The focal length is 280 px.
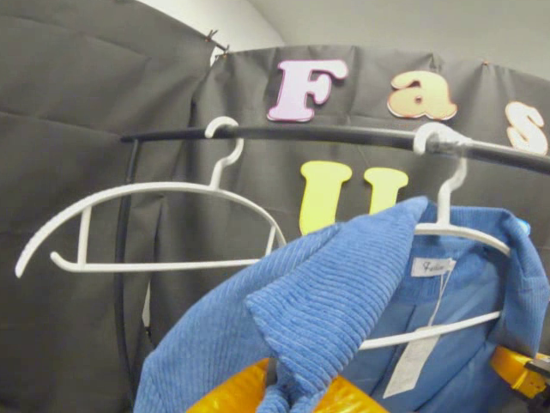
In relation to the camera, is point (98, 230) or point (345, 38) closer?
point (98, 230)

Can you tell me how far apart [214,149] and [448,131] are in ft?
2.979

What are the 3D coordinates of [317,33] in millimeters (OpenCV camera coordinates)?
(407, -1937, 2172)

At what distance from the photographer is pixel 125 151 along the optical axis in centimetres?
90.3

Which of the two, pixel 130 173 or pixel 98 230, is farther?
pixel 98 230

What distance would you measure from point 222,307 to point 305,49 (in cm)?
114.4

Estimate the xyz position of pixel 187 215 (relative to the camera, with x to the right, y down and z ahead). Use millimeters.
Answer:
(-331, 35, 996)

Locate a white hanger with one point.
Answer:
[450,227]

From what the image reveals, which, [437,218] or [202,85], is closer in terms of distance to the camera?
[437,218]

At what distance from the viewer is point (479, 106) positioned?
0.667 metres

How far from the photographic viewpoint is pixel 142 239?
97.3 centimetres

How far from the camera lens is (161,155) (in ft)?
3.337

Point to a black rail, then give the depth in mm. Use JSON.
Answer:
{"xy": [334, 135], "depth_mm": 256}

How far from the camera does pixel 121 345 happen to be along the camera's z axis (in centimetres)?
46.2

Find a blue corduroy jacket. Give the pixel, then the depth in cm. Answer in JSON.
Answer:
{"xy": [334, 291], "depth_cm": 12.2}

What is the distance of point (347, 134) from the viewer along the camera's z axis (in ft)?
0.815

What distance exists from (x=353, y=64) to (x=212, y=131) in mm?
842

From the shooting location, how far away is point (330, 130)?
25.6cm

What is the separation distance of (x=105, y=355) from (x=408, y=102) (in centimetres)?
159.6

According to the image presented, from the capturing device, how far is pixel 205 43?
3.655 feet
